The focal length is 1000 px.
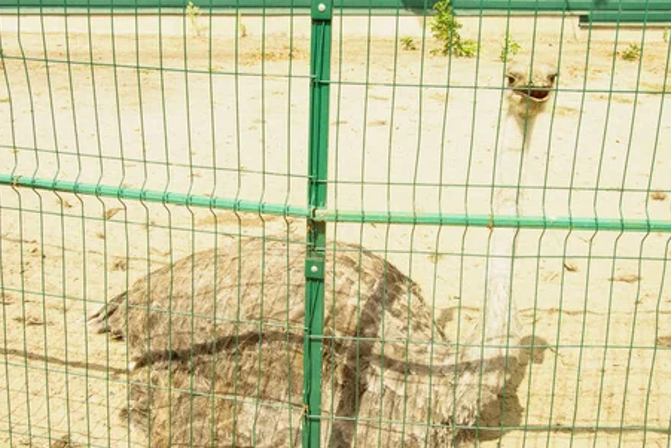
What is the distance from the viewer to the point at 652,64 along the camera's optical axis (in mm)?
12701

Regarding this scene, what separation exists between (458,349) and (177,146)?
508 cm

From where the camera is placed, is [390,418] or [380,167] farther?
[380,167]

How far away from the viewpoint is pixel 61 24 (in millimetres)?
13994

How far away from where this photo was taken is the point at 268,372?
432 cm

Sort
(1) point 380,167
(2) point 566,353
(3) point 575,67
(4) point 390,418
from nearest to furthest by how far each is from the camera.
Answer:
1. (4) point 390,418
2. (2) point 566,353
3. (1) point 380,167
4. (3) point 575,67

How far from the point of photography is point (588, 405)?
5.03 metres

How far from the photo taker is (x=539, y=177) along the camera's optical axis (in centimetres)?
791

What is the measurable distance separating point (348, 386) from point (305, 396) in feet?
1.02

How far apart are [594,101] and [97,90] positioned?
518 centimetres

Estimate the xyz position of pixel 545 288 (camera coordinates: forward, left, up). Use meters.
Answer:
(6.32, -1.32, -0.40)

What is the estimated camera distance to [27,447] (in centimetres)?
445

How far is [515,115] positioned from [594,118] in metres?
6.07

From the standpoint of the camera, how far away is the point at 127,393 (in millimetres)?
4597

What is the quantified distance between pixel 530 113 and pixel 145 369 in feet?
7.11

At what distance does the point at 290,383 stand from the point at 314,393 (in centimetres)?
18

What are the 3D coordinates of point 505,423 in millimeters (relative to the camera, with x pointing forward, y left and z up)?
(4803, -810, -952)

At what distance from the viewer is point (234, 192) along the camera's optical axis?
7.49m

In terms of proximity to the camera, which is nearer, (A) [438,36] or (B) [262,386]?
(B) [262,386]

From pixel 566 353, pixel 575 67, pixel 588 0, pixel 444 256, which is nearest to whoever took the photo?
pixel 566 353

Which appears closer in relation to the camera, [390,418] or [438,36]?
[390,418]

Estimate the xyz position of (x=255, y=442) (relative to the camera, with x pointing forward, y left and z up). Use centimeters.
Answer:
(426, 34, -93)

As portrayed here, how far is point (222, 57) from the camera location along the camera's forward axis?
12288 mm
